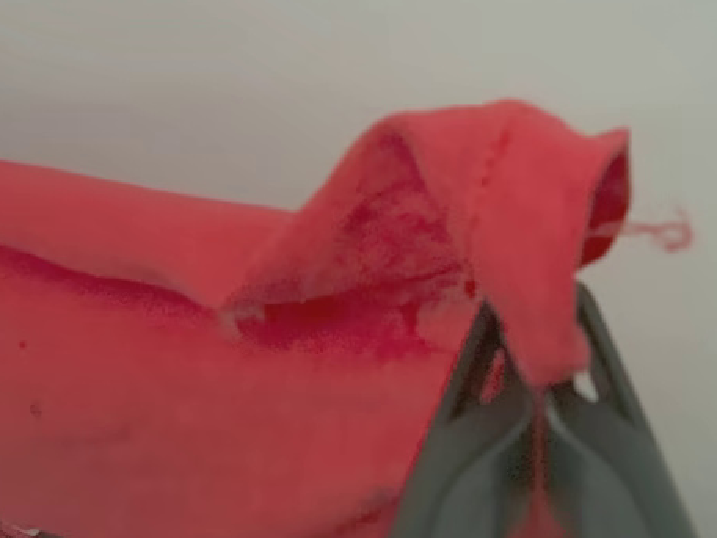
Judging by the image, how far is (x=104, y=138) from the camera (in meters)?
0.309

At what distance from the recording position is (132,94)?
292mm

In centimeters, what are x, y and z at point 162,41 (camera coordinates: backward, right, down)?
(-27.4, -6.4, -7.6)

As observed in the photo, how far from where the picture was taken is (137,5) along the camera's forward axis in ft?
0.885

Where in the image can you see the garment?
[47,359]

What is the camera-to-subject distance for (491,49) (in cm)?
23.4

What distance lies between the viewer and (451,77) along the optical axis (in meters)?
0.244

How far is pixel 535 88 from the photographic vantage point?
0.773 ft

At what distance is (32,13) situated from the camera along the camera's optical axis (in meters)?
0.285

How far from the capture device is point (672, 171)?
0.773ft
